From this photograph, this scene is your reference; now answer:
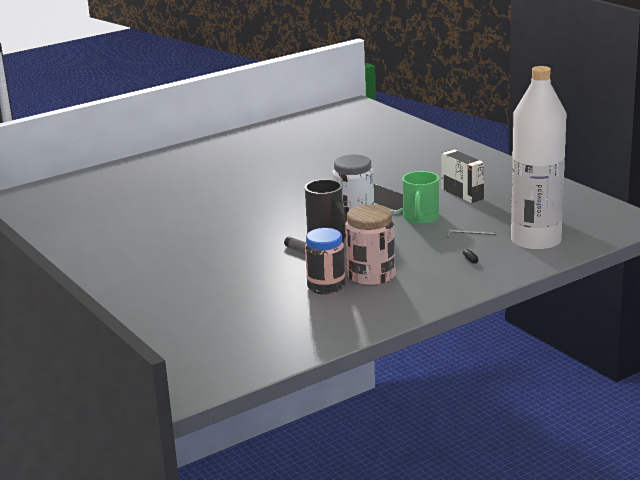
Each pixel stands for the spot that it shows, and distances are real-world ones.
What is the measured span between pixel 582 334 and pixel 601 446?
0.402m

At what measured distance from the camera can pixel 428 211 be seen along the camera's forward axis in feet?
7.440

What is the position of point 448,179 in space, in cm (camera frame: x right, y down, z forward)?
(24.7, -11.6, 238.7)

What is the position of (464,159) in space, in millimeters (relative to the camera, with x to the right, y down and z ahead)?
(273, -152, 2344)

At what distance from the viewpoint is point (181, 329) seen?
76.84 inches

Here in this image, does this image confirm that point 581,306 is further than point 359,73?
Yes

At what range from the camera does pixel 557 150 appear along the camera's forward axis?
6.843 ft

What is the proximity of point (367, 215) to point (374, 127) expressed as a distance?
75.5 centimetres

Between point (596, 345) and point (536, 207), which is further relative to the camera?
point (596, 345)

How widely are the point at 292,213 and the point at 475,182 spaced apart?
0.349 meters

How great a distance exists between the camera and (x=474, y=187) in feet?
7.665

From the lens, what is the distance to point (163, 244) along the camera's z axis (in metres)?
2.243

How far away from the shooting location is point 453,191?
238.4 centimetres

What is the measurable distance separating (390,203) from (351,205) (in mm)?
112

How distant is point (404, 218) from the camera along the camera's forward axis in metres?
2.297

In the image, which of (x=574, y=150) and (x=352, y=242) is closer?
(x=352, y=242)

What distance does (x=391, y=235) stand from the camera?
2.032m
